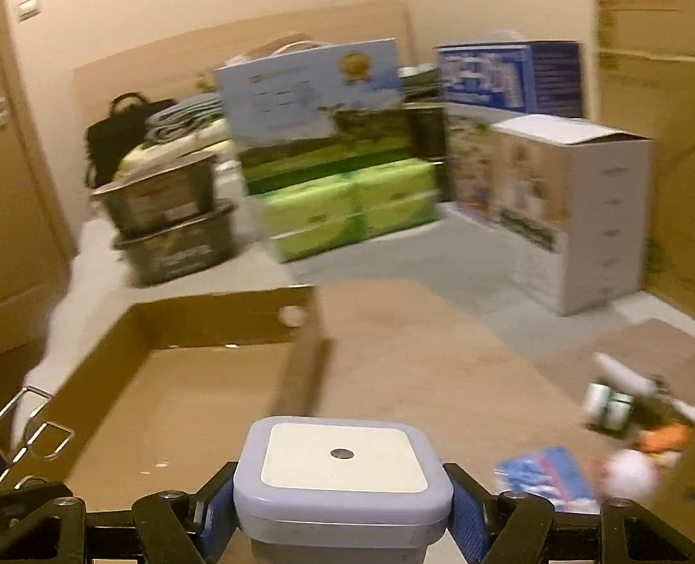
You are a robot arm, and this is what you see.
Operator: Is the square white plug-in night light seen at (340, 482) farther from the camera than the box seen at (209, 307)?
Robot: No.
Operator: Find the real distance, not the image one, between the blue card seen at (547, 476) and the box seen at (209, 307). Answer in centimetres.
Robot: ~36.6 centimetres.
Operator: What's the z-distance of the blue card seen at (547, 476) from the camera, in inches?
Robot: ~10.2 inches.
